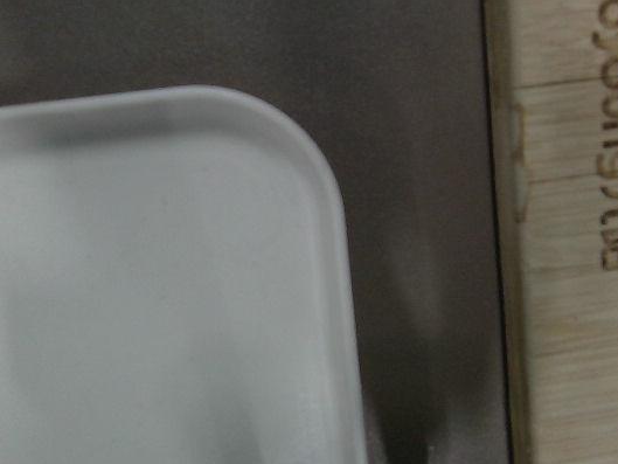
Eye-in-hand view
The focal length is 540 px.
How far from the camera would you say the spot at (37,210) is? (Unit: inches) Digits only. 5.5
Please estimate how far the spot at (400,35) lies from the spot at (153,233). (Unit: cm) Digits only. 8.2
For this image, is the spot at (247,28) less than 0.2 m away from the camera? Yes
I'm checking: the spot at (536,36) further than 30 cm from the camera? No
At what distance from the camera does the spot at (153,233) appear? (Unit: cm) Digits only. 14.3
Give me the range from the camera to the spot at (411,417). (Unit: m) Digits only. 0.156
